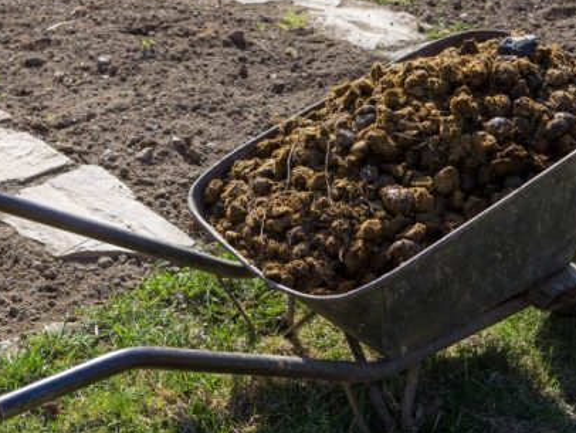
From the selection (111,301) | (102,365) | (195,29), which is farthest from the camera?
(195,29)

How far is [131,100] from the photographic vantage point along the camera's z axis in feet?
17.3

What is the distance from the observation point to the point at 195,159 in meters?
4.84

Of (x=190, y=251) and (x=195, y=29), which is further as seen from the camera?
(x=195, y=29)

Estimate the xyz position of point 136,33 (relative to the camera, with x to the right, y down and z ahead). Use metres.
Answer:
(-0.71, -0.86, 5.93)

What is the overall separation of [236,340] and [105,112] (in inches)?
66.6

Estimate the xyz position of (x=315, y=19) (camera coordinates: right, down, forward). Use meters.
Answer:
(0.13, -0.94, 6.08)

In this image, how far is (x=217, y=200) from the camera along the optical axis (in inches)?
139

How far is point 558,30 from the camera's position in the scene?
5.81m

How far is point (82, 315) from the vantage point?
12.9 ft

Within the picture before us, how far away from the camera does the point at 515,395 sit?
3497mm

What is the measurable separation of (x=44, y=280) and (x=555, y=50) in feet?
5.79

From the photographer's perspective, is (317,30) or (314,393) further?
(317,30)

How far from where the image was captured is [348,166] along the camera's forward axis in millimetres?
3338

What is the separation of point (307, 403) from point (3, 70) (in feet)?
9.06

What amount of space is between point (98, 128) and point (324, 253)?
6.78 ft

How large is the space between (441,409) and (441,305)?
397 mm

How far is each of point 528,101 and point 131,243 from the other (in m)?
1.11

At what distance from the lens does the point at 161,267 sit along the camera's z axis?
4.17 m

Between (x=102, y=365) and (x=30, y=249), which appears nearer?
(x=102, y=365)

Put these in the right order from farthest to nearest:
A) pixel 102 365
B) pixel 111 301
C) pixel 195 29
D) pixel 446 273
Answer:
1. pixel 195 29
2. pixel 111 301
3. pixel 446 273
4. pixel 102 365

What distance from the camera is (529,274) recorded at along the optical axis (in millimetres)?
3320

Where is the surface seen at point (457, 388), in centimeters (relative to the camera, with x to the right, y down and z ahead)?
(47, 47, 351)
